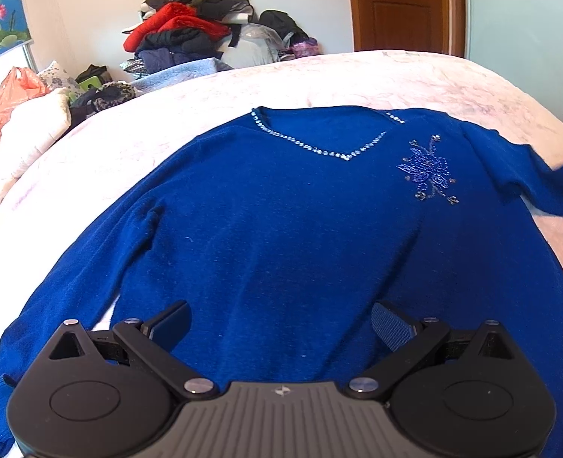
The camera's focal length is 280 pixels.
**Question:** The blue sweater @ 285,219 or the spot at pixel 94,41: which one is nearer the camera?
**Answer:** The blue sweater @ 285,219

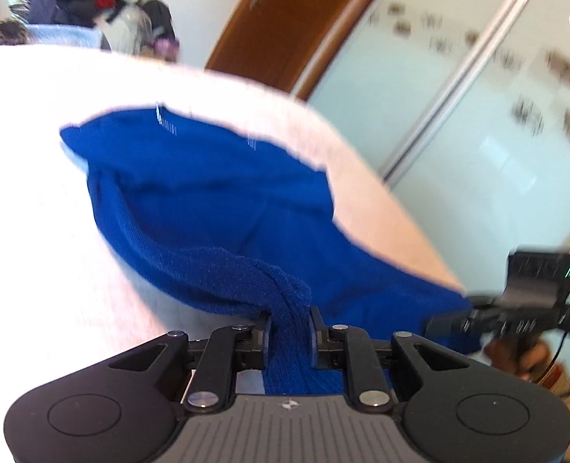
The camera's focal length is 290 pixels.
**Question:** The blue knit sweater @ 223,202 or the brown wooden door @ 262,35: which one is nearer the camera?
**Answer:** The blue knit sweater

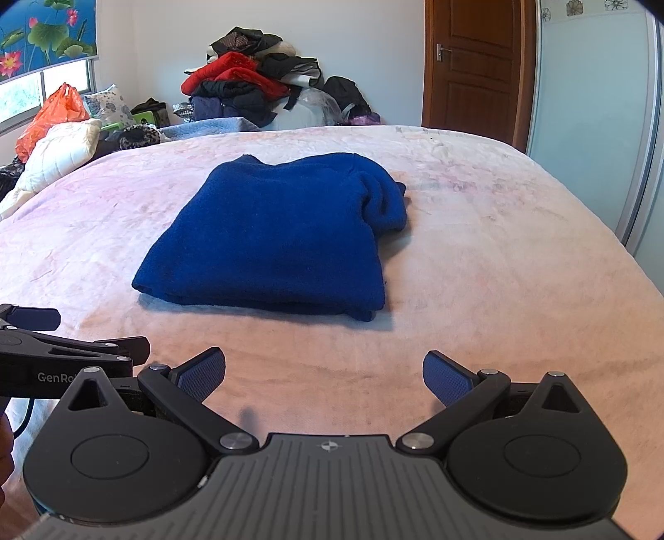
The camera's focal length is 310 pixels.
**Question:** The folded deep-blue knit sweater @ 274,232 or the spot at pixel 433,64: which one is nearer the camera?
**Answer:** The folded deep-blue knit sweater @ 274,232

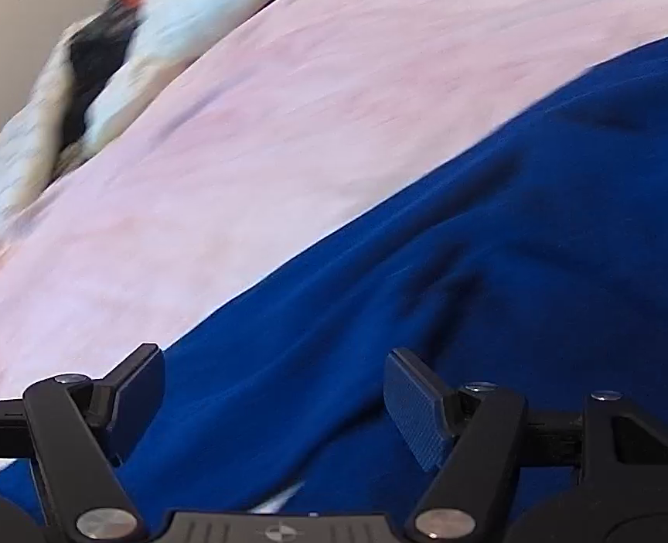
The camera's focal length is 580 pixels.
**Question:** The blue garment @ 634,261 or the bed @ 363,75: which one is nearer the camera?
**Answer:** The blue garment

